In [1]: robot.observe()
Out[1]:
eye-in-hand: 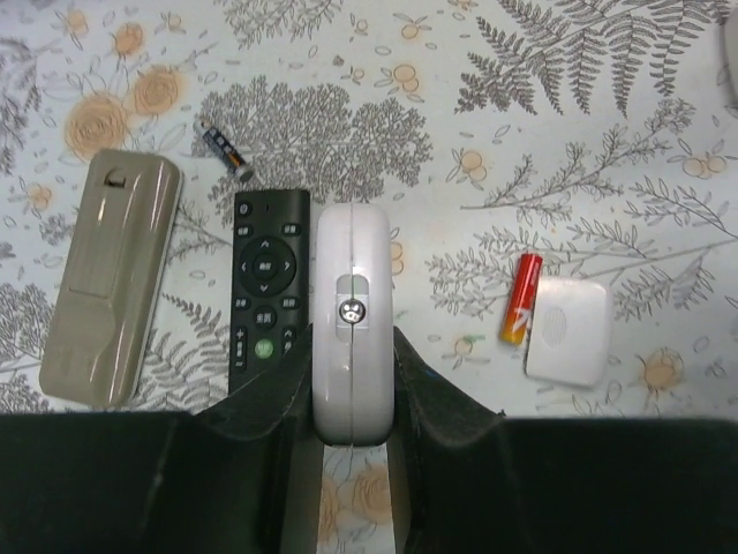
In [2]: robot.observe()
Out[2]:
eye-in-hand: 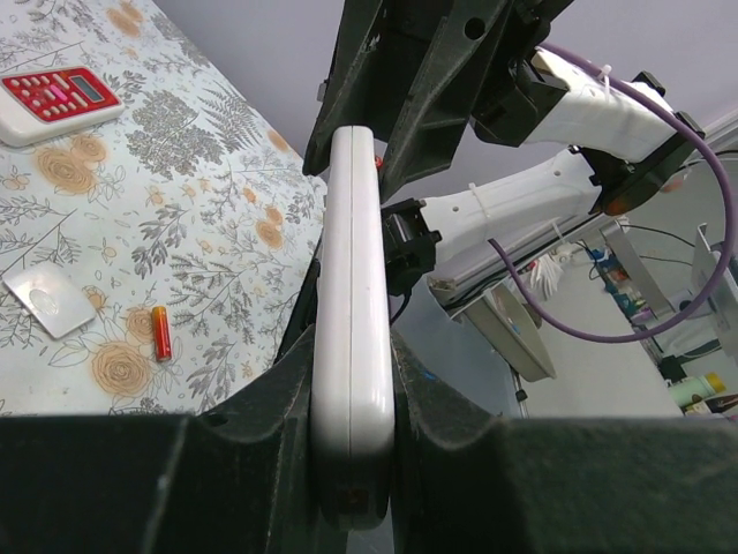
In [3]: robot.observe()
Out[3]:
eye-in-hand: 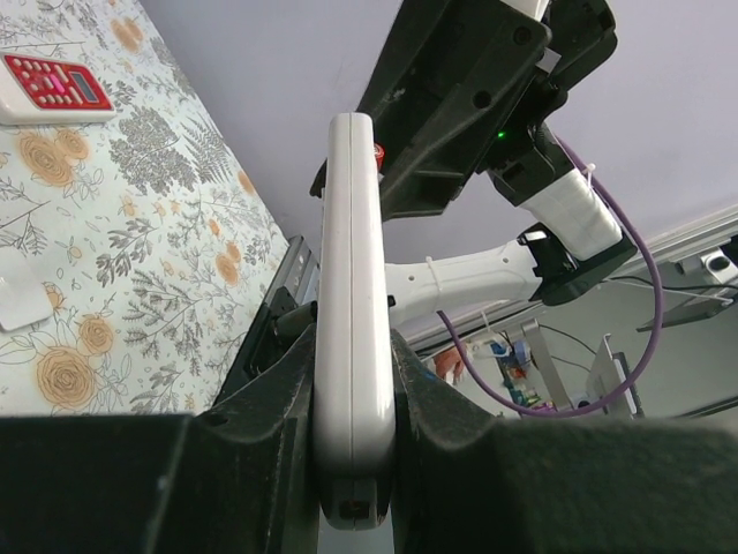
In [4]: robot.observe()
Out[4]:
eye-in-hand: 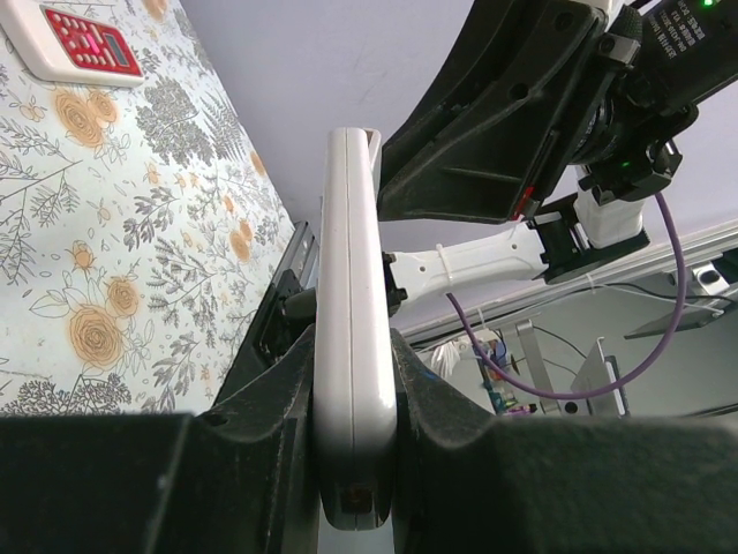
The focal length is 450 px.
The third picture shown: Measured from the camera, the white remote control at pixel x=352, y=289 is 4.2 in away.
